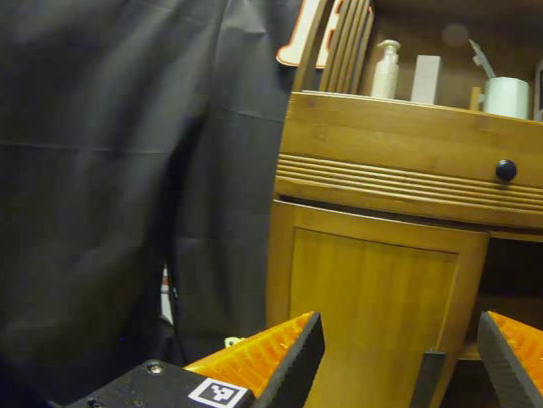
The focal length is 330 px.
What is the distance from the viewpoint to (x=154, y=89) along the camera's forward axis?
633 millimetres

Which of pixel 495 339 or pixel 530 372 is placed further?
pixel 495 339

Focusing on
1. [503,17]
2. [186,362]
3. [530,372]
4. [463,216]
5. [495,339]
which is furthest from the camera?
[186,362]

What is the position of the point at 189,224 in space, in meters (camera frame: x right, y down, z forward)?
(-0.208, 0.059, 0.779)

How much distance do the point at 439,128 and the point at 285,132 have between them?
184mm

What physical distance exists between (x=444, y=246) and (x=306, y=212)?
0.540 feet

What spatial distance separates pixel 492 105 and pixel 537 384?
480 millimetres

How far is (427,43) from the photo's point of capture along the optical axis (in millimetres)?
623

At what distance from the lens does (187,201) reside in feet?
2.54

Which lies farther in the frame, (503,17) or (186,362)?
(186,362)

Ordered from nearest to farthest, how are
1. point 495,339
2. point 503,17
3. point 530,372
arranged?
point 530,372 → point 495,339 → point 503,17

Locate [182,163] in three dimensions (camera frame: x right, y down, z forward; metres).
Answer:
(-0.217, -0.098, 0.736)

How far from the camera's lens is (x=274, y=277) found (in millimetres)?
412

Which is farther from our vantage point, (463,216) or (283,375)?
(463,216)

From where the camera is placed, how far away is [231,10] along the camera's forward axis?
0.80 m

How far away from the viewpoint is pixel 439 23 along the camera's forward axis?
23.73 inches

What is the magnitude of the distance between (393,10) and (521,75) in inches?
15.24

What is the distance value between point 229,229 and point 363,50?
60.3cm

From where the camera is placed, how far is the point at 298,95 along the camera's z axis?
0.38 meters

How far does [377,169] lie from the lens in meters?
0.34

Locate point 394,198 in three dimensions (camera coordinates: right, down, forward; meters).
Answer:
(0.133, -0.006, 0.327)

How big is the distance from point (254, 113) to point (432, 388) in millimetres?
765

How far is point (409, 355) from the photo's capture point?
348mm
